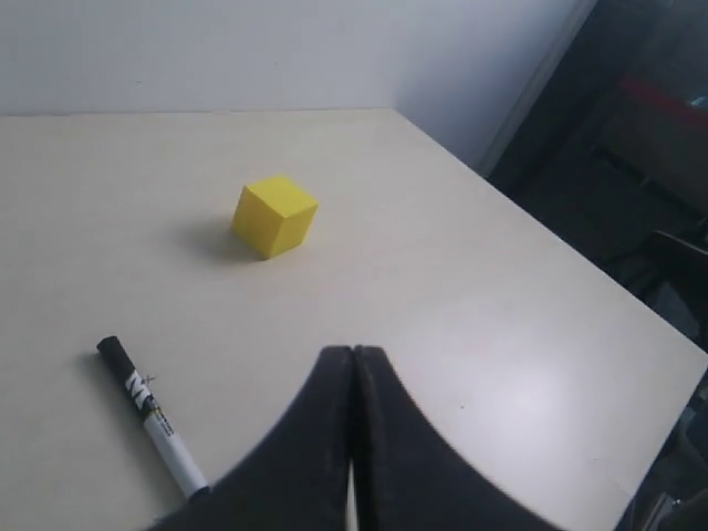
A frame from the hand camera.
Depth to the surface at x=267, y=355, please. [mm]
471 mm
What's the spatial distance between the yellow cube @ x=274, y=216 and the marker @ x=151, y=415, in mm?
225 mm
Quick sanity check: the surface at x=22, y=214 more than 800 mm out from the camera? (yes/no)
no
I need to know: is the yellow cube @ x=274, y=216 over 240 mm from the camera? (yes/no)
yes
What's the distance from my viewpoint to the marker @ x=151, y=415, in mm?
382 mm
